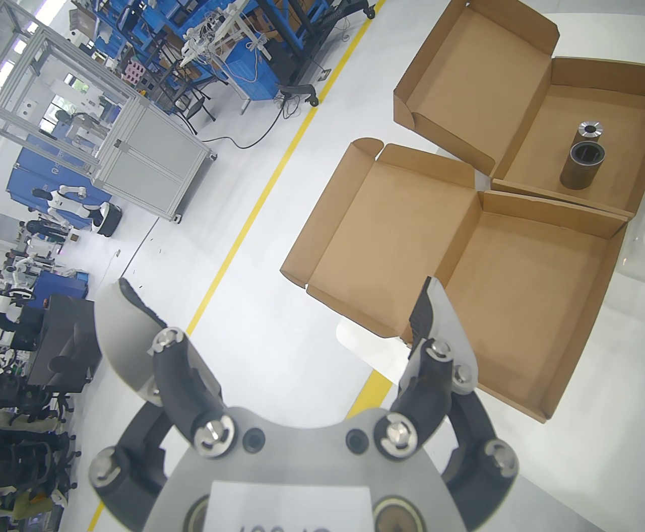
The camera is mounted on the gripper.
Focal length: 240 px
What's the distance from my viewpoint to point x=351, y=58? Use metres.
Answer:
1.839 metres
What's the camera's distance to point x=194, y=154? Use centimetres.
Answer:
243.2 centimetres
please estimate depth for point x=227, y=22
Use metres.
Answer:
1.581 metres
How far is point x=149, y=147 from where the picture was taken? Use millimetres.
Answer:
2133 millimetres
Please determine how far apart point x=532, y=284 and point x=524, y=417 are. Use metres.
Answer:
0.214 metres
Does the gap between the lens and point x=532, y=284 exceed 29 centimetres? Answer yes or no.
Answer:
yes
